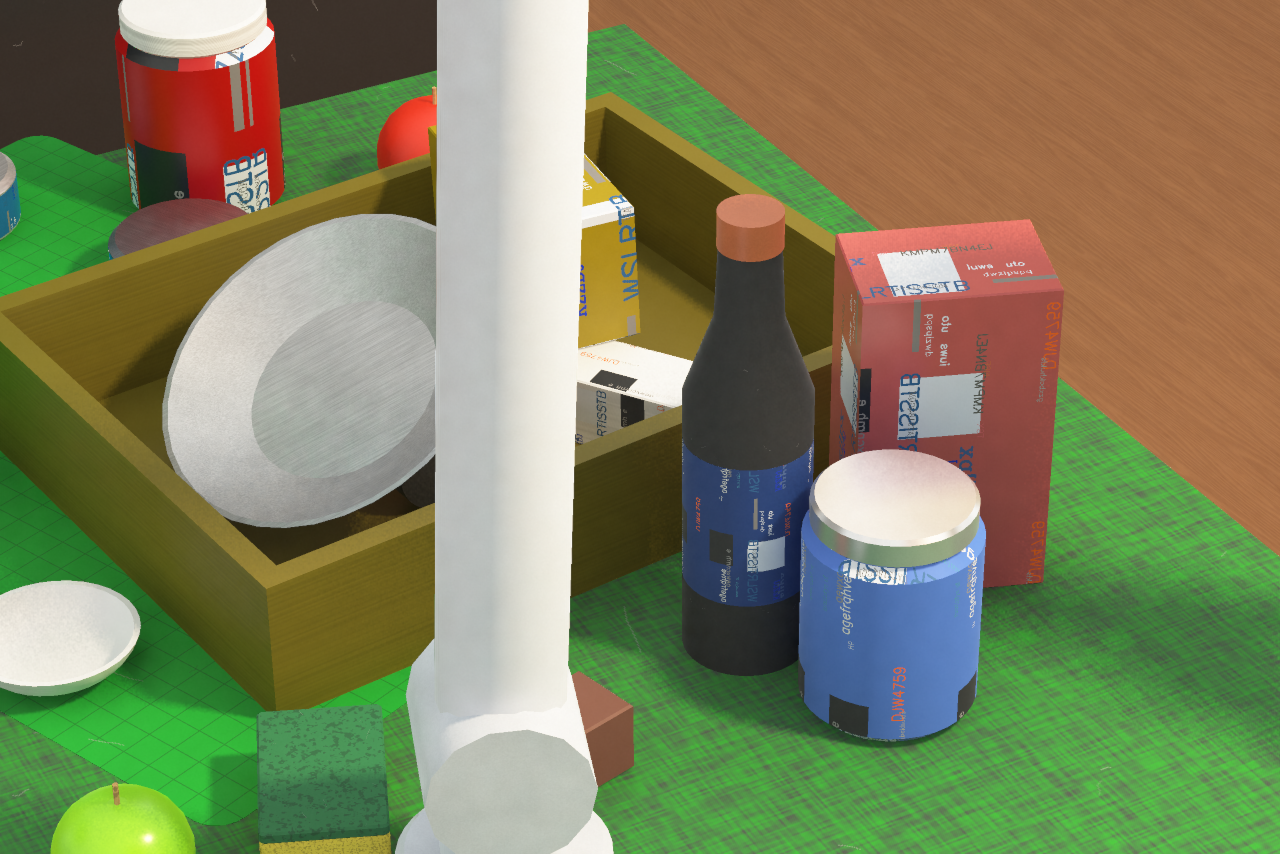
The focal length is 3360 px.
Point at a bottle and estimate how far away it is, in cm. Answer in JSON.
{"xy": [746, 456], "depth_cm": 149.6}
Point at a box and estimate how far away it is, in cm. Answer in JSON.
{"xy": [955, 367], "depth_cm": 154.8}
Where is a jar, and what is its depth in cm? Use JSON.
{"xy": [200, 102], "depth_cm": 186.7}
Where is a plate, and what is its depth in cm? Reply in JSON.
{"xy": [310, 375], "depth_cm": 168.7}
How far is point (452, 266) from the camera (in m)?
1.238
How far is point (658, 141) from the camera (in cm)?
184.5
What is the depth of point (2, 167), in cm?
190.8
